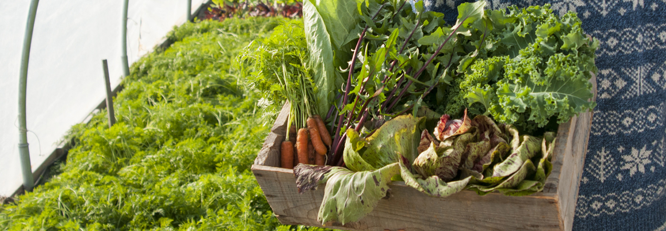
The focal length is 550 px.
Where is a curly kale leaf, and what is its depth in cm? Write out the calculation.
Location: (529, 70)
Endpoints: (443, 111), (596, 40)
Apparent size = √((596 − 443)² + (111 − 40)²) = 169 px
True size ≈ 24.3 cm
Depth = focal length × true size / apparent size = 550 × 24.3 / 169 = 79.1 cm
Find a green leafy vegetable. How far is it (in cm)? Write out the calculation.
Location: (348, 190)
Endpoints: (299, 190), (388, 189)
Apparent size = √((388 − 299)² + (190 − 189)²) = 89 px
True size ≈ 12.1 cm
Depth = focal length × true size / apparent size = 550 × 12.1 / 89 = 74.8 cm
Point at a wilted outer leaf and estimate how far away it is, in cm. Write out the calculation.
Location: (384, 143)
Endpoints: (344, 160), (423, 128)
Apparent size = √((423 − 344)² + (160 − 128)²) = 85 px
True size ≈ 12.5 cm
Depth = focal length × true size / apparent size = 550 × 12.5 / 85 = 80.9 cm
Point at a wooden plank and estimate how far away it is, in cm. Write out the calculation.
Location: (274, 140)
Endpoints: (264, 165), (288, 102)
Apparent size = √((288 − 264)² + (165 − 102)²) = 67 px
True size ≈ 11.2 cm
Depth = focal length × true size / apparent size = 550 × 11.2 / 67 = 91.9 cm
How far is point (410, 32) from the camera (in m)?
0.959
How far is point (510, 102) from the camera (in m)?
0.774
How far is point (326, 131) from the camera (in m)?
0.972
